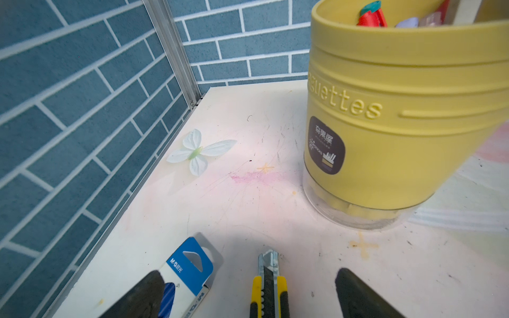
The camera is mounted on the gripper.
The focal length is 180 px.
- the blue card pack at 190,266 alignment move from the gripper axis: Left by 5.3 cm and down by 5.9 cm.
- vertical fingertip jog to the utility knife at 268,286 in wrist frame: Down by 6.2 cm.
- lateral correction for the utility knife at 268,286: Right.
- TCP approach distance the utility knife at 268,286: 3.0 cm.
